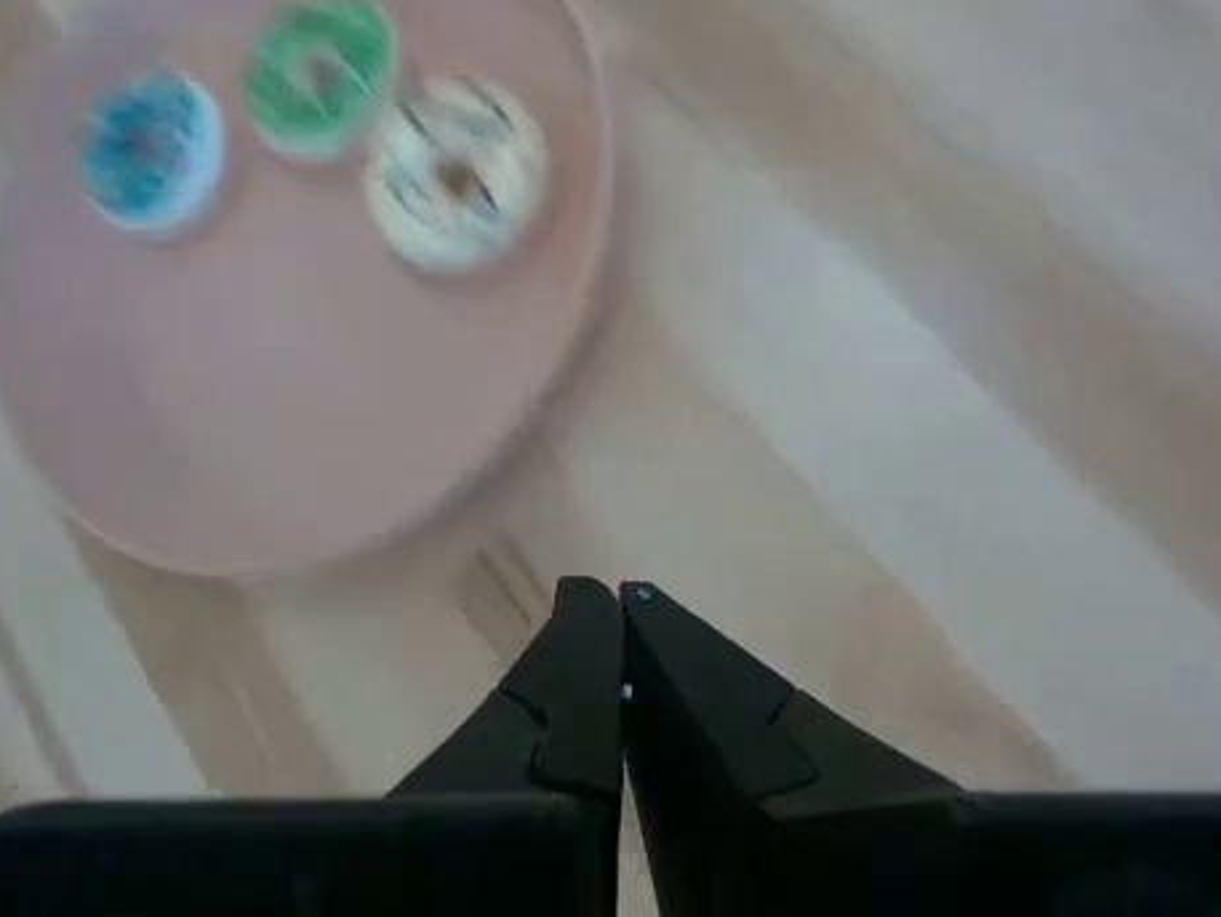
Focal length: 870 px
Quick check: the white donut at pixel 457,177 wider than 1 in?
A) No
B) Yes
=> B)
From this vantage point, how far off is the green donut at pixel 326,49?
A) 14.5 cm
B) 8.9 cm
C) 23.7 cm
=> C)
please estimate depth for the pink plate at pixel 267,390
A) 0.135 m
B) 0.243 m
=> B)
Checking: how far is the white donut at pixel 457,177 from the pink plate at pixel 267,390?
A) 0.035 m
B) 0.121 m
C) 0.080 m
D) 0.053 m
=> C)
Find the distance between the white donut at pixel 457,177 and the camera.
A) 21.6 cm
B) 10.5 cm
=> A)
